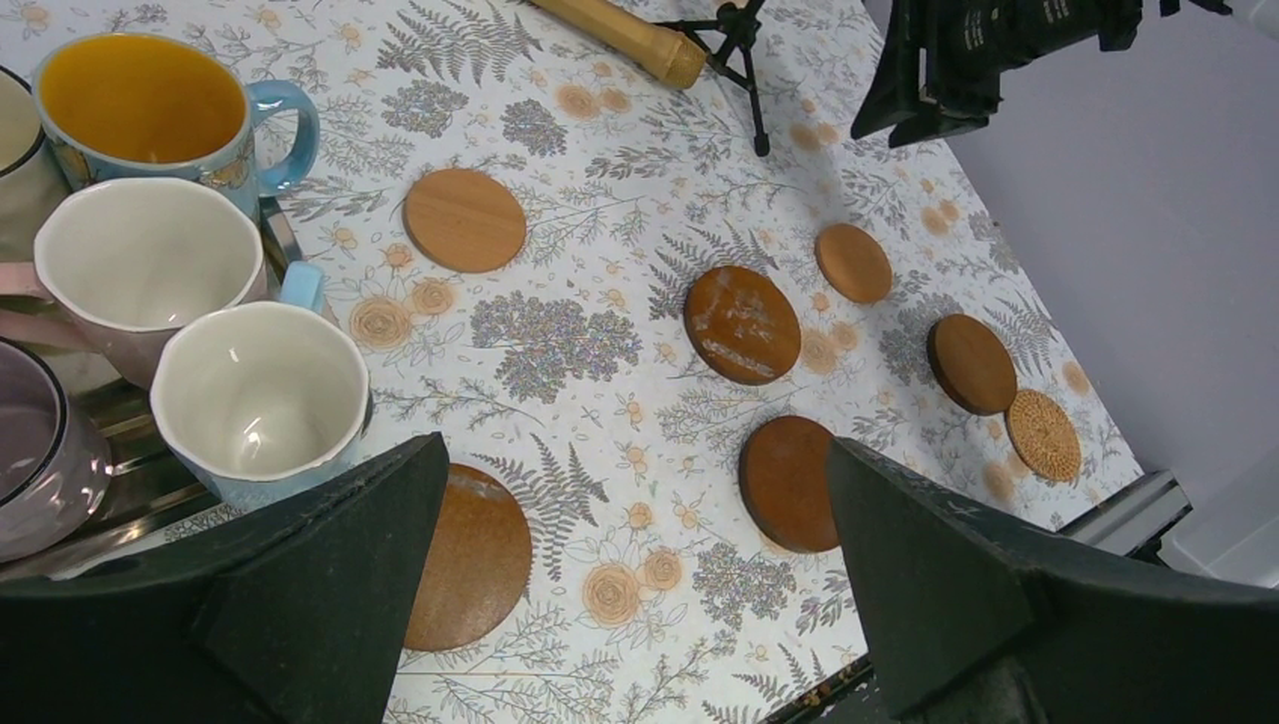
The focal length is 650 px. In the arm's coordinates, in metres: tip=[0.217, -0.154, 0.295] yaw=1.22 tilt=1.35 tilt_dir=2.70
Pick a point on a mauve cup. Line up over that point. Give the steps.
Mauve cup: pixel (55, 453)
Spot straight below the gripper: (450, 595)
Offset right in the picture ≈ -0.179 m
Offset up in the picture ≈ 0.038 m
Picture right, in the arm's axes = (cos(yaw), sin(yaw)) = (cos(1.22), sin(1.22)) = (0.344, 0.939)
Picture up, in the arm's axes = (-sin(yaw), cos(yaw)) = (-0.939, 0.344)
Move = offset right * picture right + offset up * picture up = -0.179 * (0.344, 0.939) + 0.038 * (-0.939, 0.344) = (-0.097, -0.155) m
Target = tip + move = (0.217, -0.154) + (-0.097, -0.155) = (0.120, -0.309) m
Distance to move = sqrt((-0.097)^2 + (-0.155)^2) = 0.183 m
Lined up to begin with (within 0.02 m)? 0.183 >= 0.02, so no
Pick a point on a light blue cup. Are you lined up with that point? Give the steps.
Light blue cup: pixel (260, 388)
Spot straight below the gripper: (450, 595)
Offset right in the picture ≈ -0.113 m
Offset up in the picture ≈ 0.082 m
Picture right, in the arm's axes = (cos(yaw), sin(yaw)) = (cos(1.22), sin(1.22)) = (0.344, 0.939)
Picture up, in the arm's axes = (-sin(yaw), cos(yaw)) = (-0.939, 0.344)
Move = offset right * picture right + offset up * picture up = -0.113 * (0.344, 0.939) + 0.082 * (-0.939, 0.344) = (-0.116, -0.078) m
Target = tip + move = (0.217, -0.154) + (-0.116, -0.078) = (0.101, -0.232) m
Distance to move = sqrt((-0.116)^2 + (-0.078)^2) = 0.140 m
Lined up (within 0.02 m)? 0.140 >= 0.02, so no
